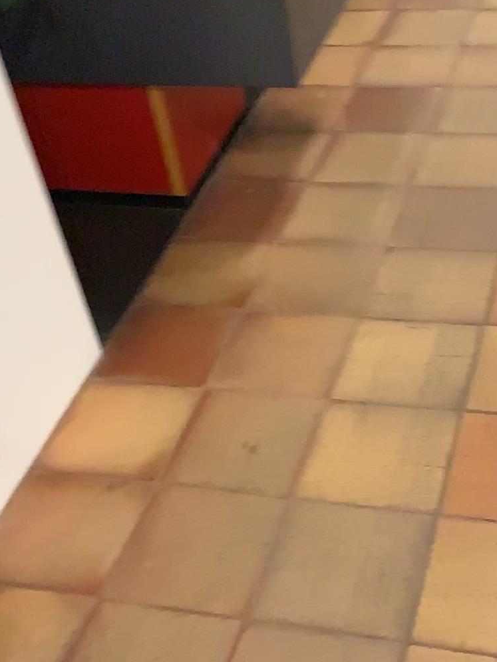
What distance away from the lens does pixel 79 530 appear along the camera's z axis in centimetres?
180

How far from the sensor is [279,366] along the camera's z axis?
2.05 metres

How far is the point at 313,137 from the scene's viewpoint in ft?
8.91

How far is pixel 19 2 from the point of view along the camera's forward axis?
2.22m

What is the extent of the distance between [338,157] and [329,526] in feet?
3.89

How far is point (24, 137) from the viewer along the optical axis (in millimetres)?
2440

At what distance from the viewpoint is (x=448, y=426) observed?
1837 millimetres

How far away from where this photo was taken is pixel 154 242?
2.46m

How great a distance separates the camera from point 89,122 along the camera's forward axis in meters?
2.51

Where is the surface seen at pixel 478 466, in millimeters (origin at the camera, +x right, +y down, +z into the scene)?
(385, 227, 1750)

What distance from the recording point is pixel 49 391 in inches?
77.1

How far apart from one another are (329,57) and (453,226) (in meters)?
0.96

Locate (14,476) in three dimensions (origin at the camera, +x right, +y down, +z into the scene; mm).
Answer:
(-408, 255, 1888)

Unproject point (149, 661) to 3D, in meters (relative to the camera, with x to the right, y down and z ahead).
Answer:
(-0.15, 0.49, 1.56)
